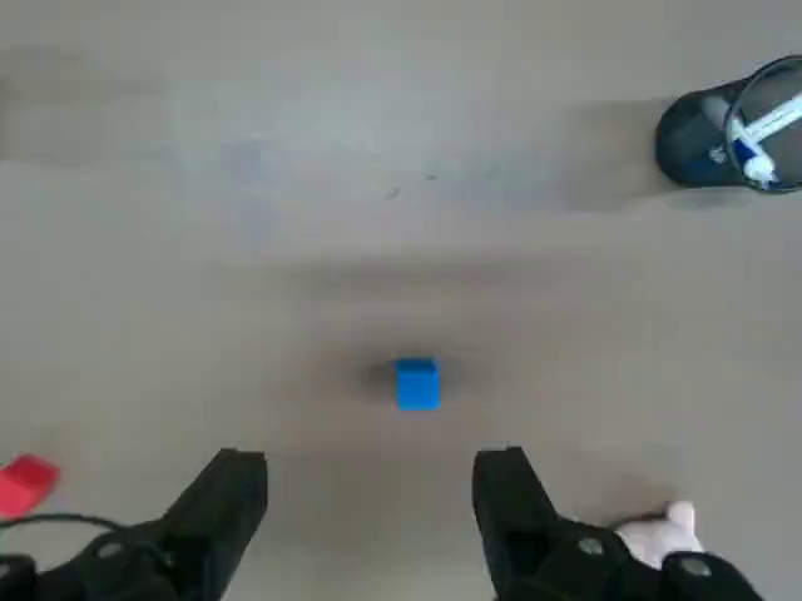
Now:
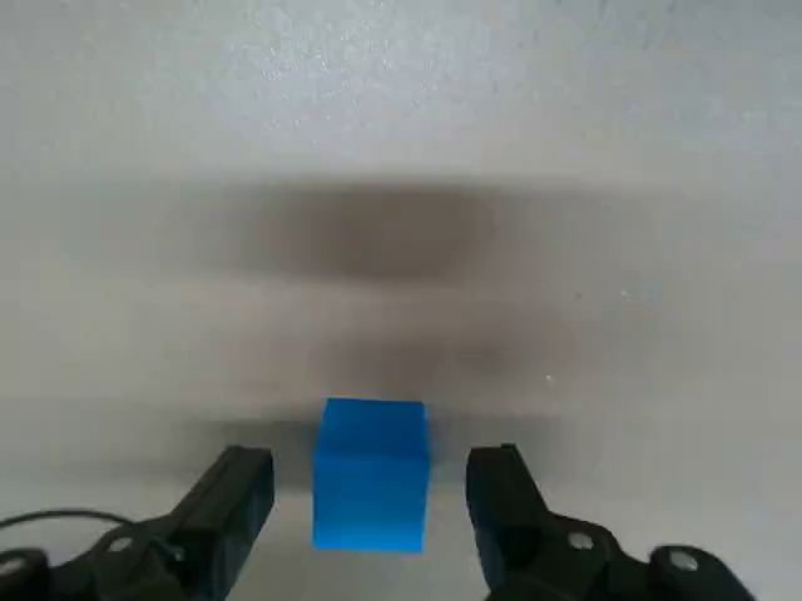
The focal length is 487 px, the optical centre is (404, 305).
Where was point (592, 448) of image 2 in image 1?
[503, 373]
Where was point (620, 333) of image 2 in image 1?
[506, 325]
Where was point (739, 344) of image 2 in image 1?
[553, 326]
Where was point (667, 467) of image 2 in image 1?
[535, 379]
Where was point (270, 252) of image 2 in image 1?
[375, 305]
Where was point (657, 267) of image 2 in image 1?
[515, 299]
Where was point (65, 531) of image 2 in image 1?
[292, 426]
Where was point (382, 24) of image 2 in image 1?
[410, 229]
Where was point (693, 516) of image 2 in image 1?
[551, 401]
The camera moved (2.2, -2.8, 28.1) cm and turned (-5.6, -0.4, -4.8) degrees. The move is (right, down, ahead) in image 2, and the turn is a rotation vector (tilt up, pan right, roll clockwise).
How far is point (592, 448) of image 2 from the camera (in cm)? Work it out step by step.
Same point in image 1: (503, 373)
Lens distortion: small
Without the rotation = (503, 373) rotated by (5.6, 0.4, 4.8) degrees = (502, 333)
Disparity in y = 333 - 448 = -115 px
Pixels from centre = 333 - 305 = 28 px
Depth = (focal length × move down - pixels from centre × move ahead) / disparity = (487 × (-2.8) - 28 × 28.1) / (-115) = (-1363.6 - 786.8) / (-115) = -2150.4 / (-115) = 18.7 cm
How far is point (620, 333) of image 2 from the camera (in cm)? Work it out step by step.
Same point in image 1: (506, 325)
Lens distortion: small
Without the rotation = (506, 325) rotated by (5.6, 0.4, 4.8) degrees = (510, 286)
Disparity in x = 510 - 620 = -110 px
Pixels from centre = 510 - 404 = 106 px
Depth = (focal length × move right - pixels from centre × move ahead) / disparity = (487 × 2.2 - 106 × 28.1) / (-110) = (1071.4 - 2978.6) / (-110) = -1907.2 / (-110) = 17.3 cm
